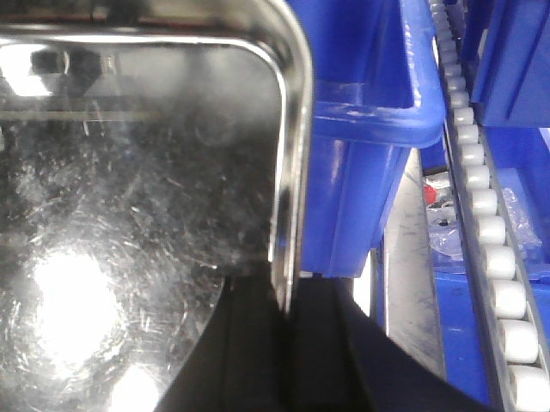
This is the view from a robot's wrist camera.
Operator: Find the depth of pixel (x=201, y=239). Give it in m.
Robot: Roughly 0.147 m.
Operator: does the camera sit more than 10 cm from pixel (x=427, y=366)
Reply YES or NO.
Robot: YES
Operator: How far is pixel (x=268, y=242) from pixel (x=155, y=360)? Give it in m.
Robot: Somewhere around 0.056 m.
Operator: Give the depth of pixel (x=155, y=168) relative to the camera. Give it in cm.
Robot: I'd estimate 15.2 cm.
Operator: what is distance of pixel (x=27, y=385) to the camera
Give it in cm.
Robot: Estimated at 15.4 cm.
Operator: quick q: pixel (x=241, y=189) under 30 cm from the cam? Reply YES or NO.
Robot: YES
